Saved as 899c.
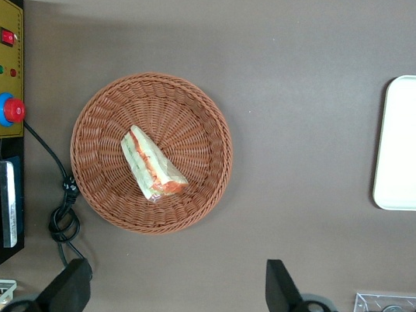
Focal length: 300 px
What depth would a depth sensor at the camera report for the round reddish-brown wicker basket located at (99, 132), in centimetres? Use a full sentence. By my estimate, the round reddish-brown wicker basket located at (99, 132) is 57.1cm from the camera.
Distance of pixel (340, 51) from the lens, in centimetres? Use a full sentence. Pixel (340, 51) has a depth from the camera of 58.3cm.
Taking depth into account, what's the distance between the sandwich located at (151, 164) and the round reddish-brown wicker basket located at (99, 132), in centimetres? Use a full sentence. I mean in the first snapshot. The distance separating the sandwich located at (151, 164) and the round reddish-brown wicker basket located at (99, 132) is roughly 14.6cm.
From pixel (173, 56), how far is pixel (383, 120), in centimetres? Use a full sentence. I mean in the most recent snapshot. The real-world distance between pixel (173, 56) and pixel (383, 120) is approximately 42.7cm.
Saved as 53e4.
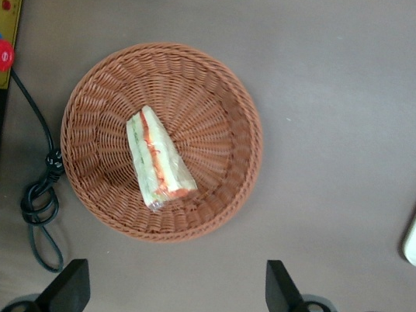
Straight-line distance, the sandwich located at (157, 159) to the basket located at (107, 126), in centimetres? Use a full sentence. Measured point to point, the sandwich located at (157, 159) and the basket located at (107, 126) are 12.9cm apart.
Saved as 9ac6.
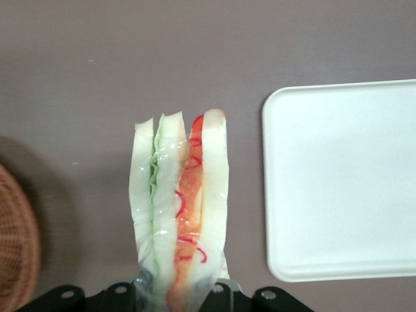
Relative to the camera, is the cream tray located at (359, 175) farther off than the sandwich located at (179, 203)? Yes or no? Yes
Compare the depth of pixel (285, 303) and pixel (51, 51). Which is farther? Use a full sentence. Of the pair pixel (285, 303) and pixel (51, 51), the one farther out is pixel (51, 51).
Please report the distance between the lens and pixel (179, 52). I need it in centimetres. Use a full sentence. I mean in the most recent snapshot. Along the camera's viewing axis, pixel (179, 52) is 40.1cm out.
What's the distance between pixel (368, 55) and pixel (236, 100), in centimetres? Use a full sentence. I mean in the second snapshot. The vector from pixel (368, 55) to pixel (236, 100) has a length of 22.3cm.
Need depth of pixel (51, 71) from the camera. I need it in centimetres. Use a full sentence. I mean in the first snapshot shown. Looking through the camera, pixel (51, 71) is about 57.3cm away.
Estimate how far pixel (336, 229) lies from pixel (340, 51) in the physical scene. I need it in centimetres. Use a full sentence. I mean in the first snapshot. The real-world distance between pixel (340, 51) and pixel (336, 229) is approximately 35.3cm.
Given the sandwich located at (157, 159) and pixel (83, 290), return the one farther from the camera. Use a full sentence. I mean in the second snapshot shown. Out of the sandwich located at (157, 159) and pixel (83, 290), the one further from the camera is the sandwich located at (157, 159).
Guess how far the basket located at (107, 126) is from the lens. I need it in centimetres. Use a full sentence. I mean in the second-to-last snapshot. From where the picture was taken, the basket located at (107, 126) is about 47.1cm away.
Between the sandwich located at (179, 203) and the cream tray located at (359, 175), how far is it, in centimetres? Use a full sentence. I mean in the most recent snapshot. The real-world distance between the cream tray located at (359, 175) and the sandwich located at (179, 203) is approximately 34.6cm.
